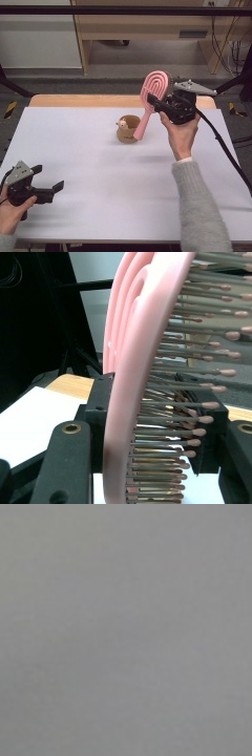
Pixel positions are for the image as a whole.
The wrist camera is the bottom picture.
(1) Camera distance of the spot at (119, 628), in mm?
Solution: 208 millimeters
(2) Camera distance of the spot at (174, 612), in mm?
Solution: 215 millimeters
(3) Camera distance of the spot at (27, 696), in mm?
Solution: 186 millimeters
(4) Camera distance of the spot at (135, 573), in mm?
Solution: 230 millimeters
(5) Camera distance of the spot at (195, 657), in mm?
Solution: 201 millimeters
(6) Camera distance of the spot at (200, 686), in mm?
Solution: 192 millimeters
